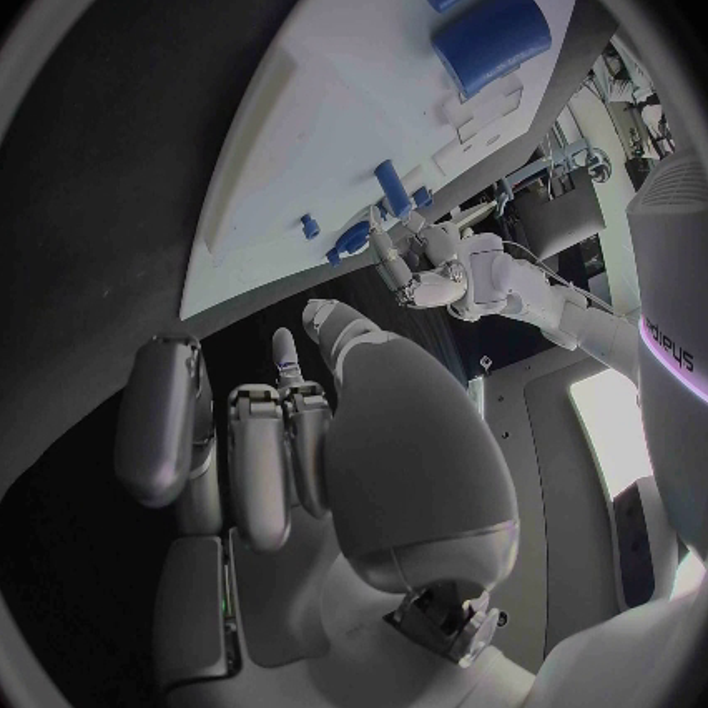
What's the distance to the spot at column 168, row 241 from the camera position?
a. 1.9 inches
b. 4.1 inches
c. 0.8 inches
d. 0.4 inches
b
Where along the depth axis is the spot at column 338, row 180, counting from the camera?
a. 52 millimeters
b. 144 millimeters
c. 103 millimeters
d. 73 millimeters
b
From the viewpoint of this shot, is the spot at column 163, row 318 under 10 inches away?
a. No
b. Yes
b
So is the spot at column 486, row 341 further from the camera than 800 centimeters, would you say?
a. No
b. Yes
a
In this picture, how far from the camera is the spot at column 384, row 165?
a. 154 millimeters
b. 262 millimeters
a
